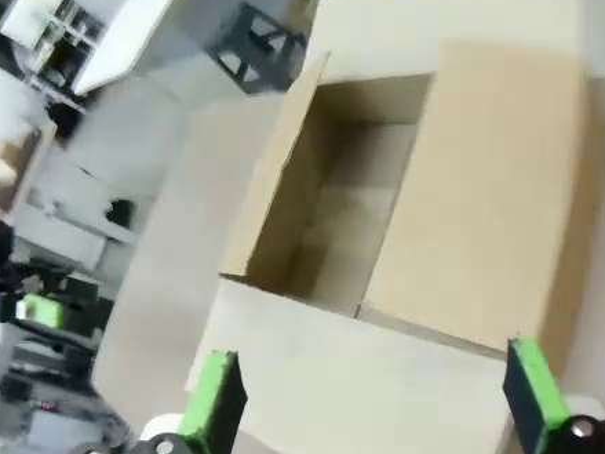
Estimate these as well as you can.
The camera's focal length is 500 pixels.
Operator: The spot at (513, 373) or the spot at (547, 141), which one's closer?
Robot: The spot at (513, 373) sits closer.
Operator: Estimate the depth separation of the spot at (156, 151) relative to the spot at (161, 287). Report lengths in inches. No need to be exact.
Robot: 87 in, approximately.
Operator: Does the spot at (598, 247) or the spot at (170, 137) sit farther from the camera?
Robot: The spot at (170, 137) is deeper.
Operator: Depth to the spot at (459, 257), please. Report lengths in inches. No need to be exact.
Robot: About 13 in.
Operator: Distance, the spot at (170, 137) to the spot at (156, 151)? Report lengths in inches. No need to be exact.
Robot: approx 5 in
